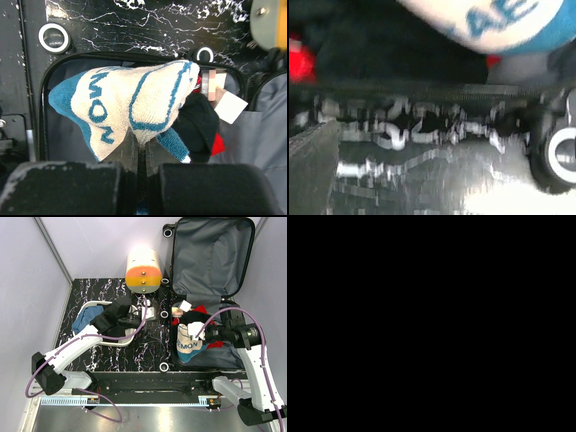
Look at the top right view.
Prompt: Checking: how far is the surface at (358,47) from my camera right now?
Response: 35.8 cm

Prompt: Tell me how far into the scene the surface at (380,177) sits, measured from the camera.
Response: 41.8 cm

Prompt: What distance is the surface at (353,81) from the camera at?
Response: 35.6 cm

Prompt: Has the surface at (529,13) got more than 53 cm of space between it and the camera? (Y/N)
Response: N

